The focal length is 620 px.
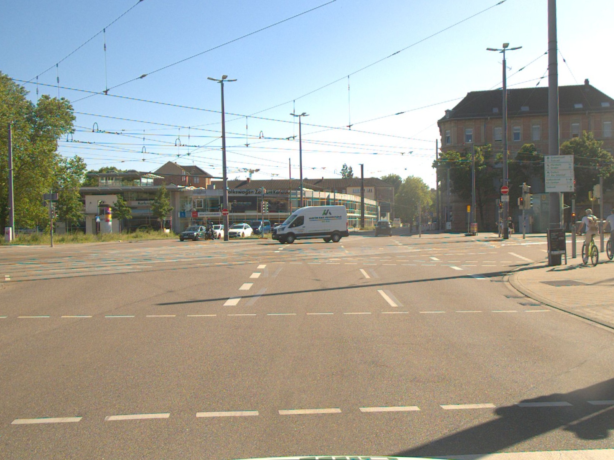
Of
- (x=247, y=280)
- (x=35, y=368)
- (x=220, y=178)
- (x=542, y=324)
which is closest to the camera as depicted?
(x=35, y=368)

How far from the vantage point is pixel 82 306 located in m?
11.9

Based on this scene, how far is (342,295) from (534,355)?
662 centimetres

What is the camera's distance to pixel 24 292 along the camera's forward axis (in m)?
14.2

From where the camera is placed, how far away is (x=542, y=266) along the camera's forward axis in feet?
68.8

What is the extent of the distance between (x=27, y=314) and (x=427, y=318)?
274 inches

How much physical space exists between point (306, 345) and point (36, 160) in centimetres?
7065

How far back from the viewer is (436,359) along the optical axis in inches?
283

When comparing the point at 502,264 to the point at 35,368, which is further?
the point at 502,264

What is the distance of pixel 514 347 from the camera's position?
7914 millimetres

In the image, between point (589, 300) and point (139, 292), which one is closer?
point (589, 300)

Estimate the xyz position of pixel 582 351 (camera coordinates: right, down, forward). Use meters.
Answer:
(3.44, 1.45, 7.69)

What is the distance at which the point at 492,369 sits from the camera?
666cm

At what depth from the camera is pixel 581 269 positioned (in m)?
19.0

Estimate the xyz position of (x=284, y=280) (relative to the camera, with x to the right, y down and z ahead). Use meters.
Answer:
(-0.64, 1.33, 17.34)

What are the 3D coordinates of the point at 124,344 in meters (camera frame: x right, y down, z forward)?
(-2.37, 1.41, 8.11)

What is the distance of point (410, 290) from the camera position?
49.0 feet

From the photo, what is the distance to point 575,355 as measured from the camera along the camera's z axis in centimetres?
748

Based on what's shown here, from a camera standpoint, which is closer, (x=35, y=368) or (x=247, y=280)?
(x=35, y=368)

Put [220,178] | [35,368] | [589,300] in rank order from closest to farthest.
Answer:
[35,368], [589,300], [220,178]

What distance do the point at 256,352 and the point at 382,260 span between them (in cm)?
1705

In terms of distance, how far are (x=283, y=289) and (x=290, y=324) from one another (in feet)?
17.0

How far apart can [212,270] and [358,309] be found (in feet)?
30.9
